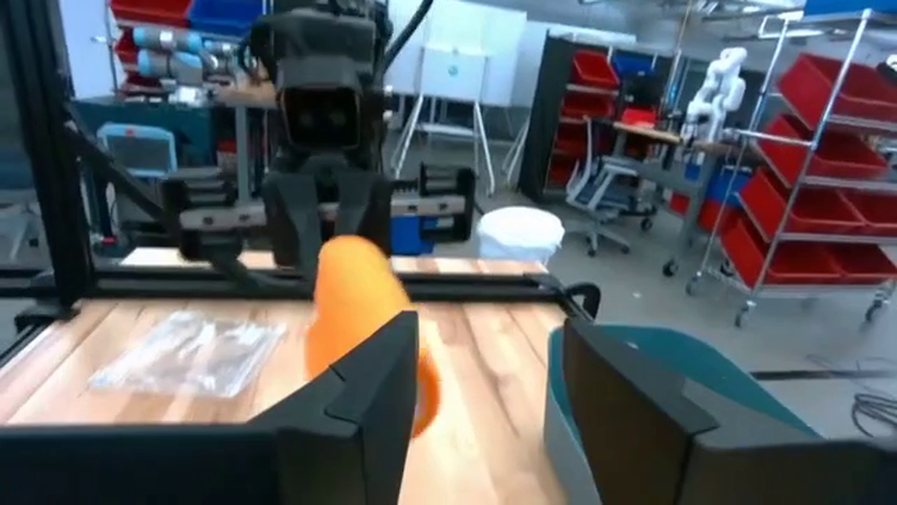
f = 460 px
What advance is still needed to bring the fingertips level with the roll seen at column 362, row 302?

Roughly 47 millimetres.

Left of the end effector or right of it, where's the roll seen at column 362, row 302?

Left, judging by the image.

